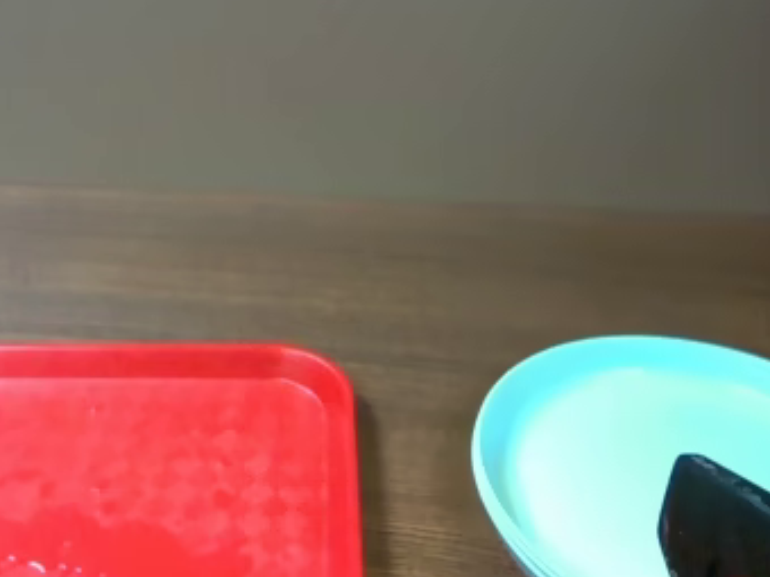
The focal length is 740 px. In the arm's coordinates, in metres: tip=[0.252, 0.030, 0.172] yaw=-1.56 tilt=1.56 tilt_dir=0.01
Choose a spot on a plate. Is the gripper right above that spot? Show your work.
Plate: at (612, 403)
Where the gripper would land: below the picture
Error right in the picture ≈ 0.146 m
Error up in the picture ≈ 0.223 m
Picture right, in the arm's axes = (cos(yaw), sin(yaw)) = (cos(-1.56), sin(-1.56)) = (0.011, -1.000)
Picture up, in the arm's axes = (-sin(yaw), cos(yaw)) = (1.000, 0.011)
Move = error right · picture right + error up · picture up = 0.146 · (0.011, -1.000) + 0.223 · (1.000, 0.011) = (0.225, -0.144) m
New position = tip + move = (0.252, 0.030) + (0.225, -0.144) = (0.477, -0.114) m
Length of the move = √(0.225² + (-0.144)²) = 0.267 m
Lined up (within 0.02 m)? 0.267 ≥ 0.02, so no
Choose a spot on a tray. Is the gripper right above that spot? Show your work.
Tray: at (152, 458)
Where the gripper would land: below the picture
Error right in the picture ≈ -0.081 m
Error up in the picture ≈ 0.197 m
Picture right, in the arm's axes = (cos(yaw), sin(yaw)) = (cos(-1.56), sin(-1.56)) = (0.011, -1.000)
Picture up, in the arm's axes = (-sin(yaw), cos(yaw)) = (1.000, 0.011)
Move = error right · picture right + error up · picture up = -0.081 · (0.011, -1.000) + 0.197 · (1.000, 0.011) = (0.196, 0.083) m
New position = tip + move = (0.252, 0.030) + (0.196, 0.083) = (0.448, 0.113) m
Length of the move = √(0.196² + 0.083²) = 0.213 m
Lined up (within 0.02 m)? 0.213 ≥ 0.02, so no
